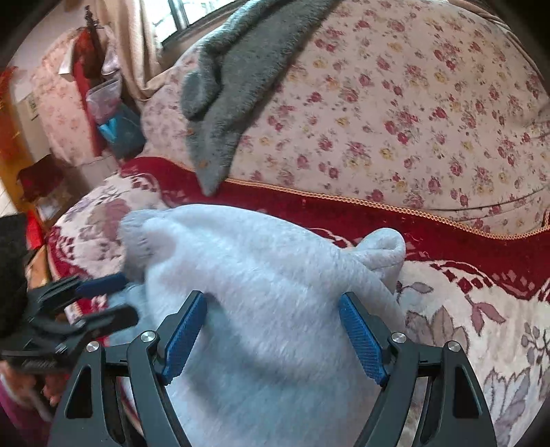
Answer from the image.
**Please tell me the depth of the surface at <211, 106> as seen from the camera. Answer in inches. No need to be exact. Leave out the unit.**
18

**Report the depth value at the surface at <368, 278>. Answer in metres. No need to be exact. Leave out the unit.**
0.13

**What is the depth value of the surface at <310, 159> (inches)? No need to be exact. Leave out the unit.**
15

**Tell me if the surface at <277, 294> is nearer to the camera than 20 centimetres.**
Yes.

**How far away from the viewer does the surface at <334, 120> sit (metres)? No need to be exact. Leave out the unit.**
0.35

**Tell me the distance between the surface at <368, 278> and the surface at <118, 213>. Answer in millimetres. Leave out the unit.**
599

